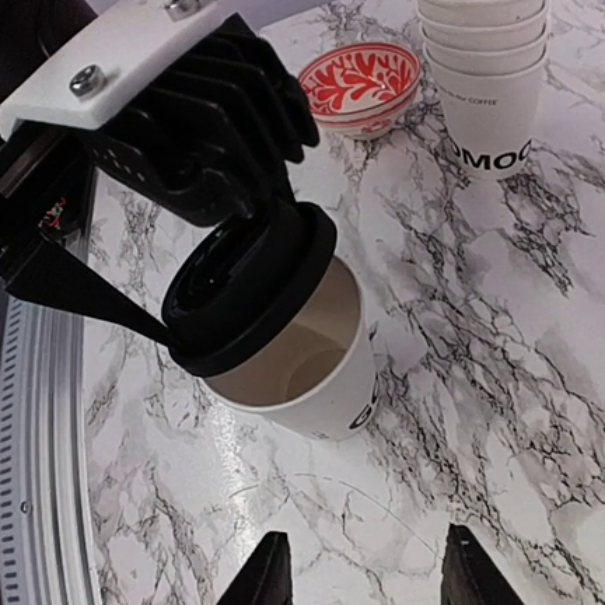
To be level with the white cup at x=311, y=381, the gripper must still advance 0.122 m.
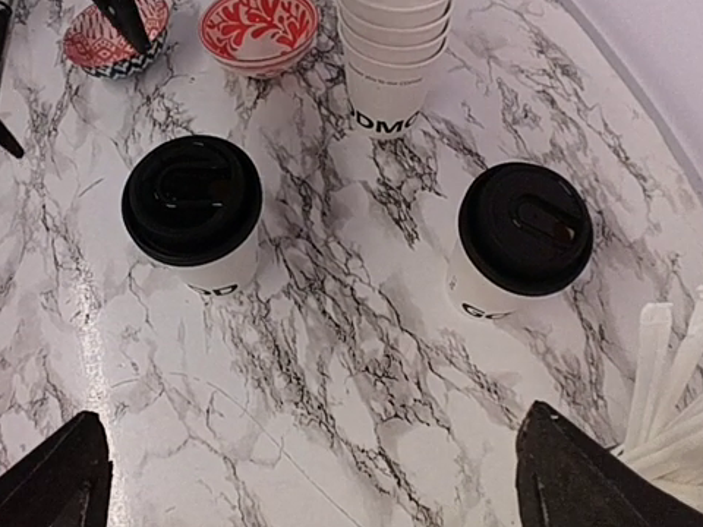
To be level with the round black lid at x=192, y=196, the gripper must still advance 0.200 m.
